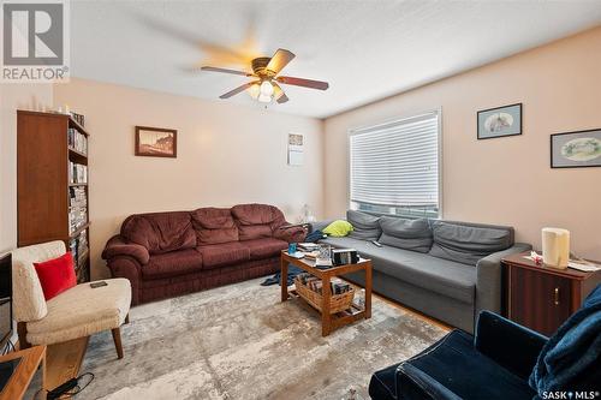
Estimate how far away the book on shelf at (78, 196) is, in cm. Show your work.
Endpoints: (78, 186), (78, 206)
Real span ≈ 22.3 cm
Span in pixels = 206 - 186 = 20 px
Focal length ≈ 260 px
Depth = focal length × real span / span in pixels = 260 × 22.3 / 20 = 289.9 cm
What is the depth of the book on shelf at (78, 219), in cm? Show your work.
Endpoints: (71, 208), (71, 234)
Real span ≈ 27.6 cm
Span in pixels = 234 - 208 = 26 px
Depth = focal length × real span / span in pixels = 260 × 27.6 / 26 = 276.0 cm
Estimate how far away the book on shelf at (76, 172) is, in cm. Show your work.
Endpoints: (77, 163), (77, 184)
Real span ≈ 22.7 cm
Span in pixels = 184 - 163 = 21 px
Depth = focal length × real span / span in pixels = 260 × 22.7 / 21 = 281.0 cm
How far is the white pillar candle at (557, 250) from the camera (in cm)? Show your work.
Endpoints: (555, 227), (555, 268)
Real span ≈ 30.5 cm
Span in pixels = 268 - 227 = 41 px
Depth = focal length × real span / span in pixels = 260 × 30.5 / 41 = 193.4 cm
